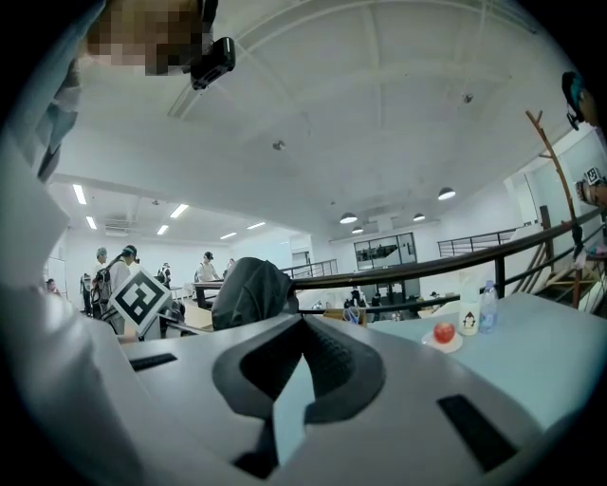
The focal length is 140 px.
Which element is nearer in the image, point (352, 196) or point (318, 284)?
point (318, 284)

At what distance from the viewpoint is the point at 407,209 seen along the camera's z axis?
511.5 cm

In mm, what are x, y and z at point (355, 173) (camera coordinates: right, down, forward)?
(1394, -1980, 3590)

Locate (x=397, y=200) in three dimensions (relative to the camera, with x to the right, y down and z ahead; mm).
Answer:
(3738, -1768, 5015)

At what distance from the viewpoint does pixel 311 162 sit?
10.263 ft

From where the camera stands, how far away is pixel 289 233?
5619 millimetres

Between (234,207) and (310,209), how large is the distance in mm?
2862

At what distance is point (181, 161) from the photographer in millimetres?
1569

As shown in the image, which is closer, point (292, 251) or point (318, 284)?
point (318, 284)

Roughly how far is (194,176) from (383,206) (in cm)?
620.4

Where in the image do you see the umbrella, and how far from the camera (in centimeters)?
(252, 292), 19.4 centimeters

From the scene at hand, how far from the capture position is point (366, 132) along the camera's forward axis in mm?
2384

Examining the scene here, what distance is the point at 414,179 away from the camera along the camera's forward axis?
3.734 m

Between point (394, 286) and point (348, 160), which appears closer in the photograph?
point (348, 160)

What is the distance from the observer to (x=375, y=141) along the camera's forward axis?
8.554 ft

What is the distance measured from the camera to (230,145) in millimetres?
2183

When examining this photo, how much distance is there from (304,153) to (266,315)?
3393 mm

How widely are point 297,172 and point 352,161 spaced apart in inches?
55.52
